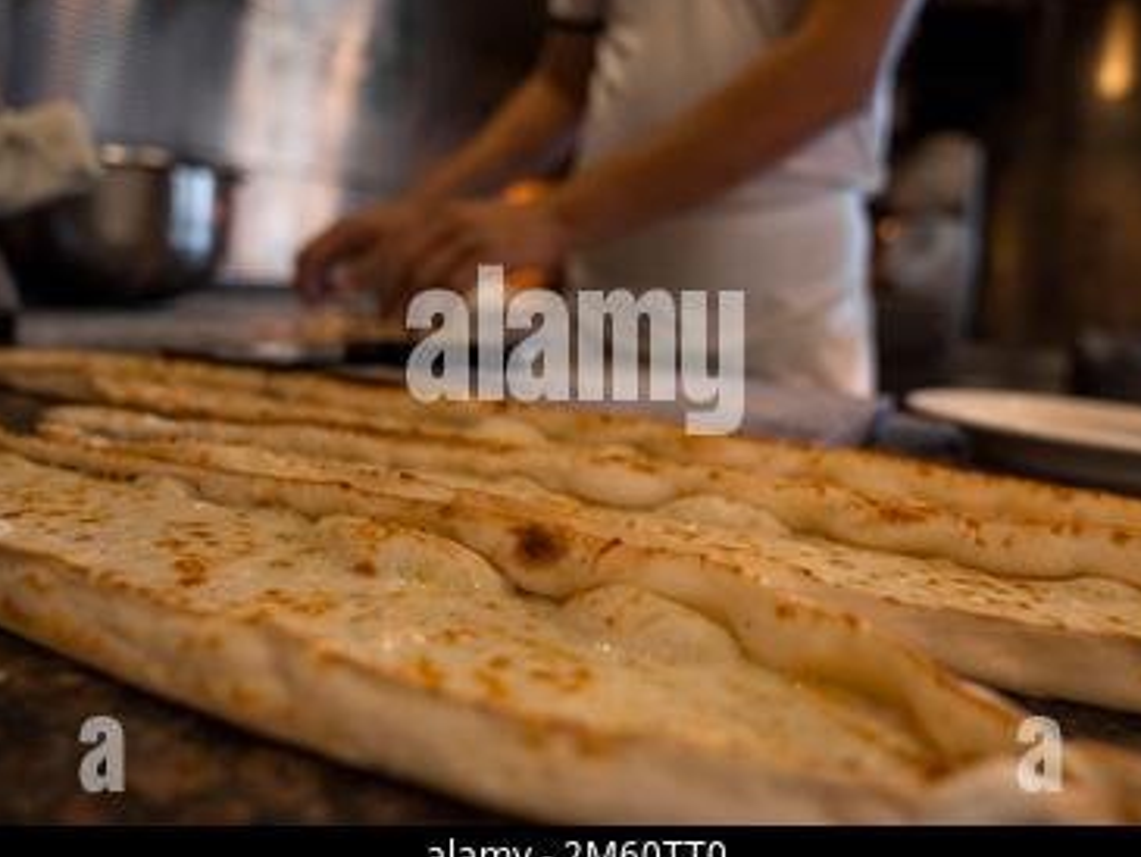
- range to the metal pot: 133 cm.
